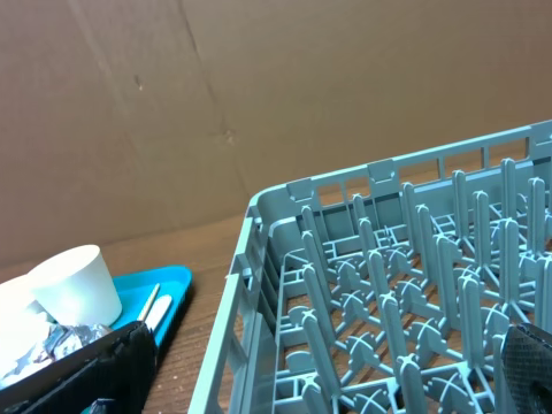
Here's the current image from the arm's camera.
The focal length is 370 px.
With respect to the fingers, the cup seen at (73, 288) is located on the left.
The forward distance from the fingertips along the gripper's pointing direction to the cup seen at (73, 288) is 24.5 centimeters.
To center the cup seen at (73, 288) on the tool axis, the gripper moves 27.2 centimeters to the left and 17.0 centimeters down.
